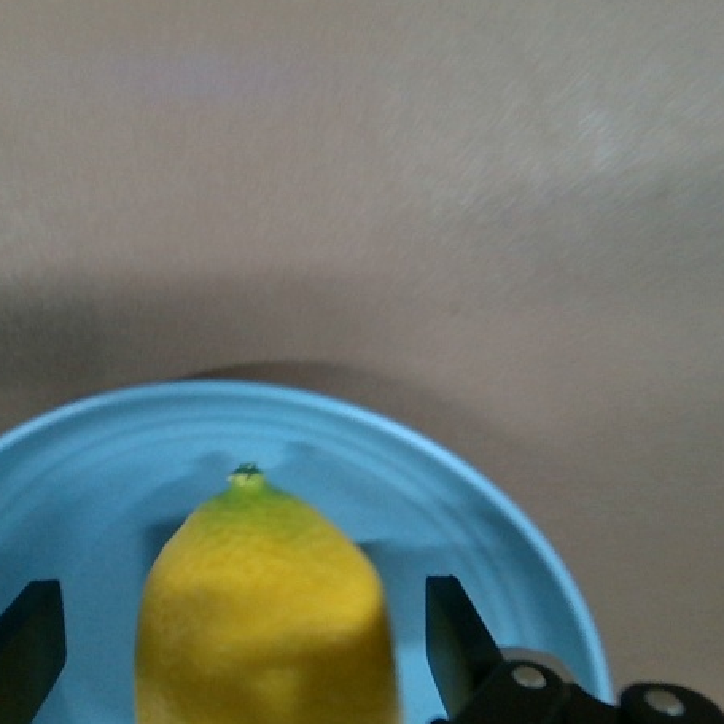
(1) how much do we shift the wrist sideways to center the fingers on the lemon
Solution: Right 0.2 inches
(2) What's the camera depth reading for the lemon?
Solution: 4.8 inches
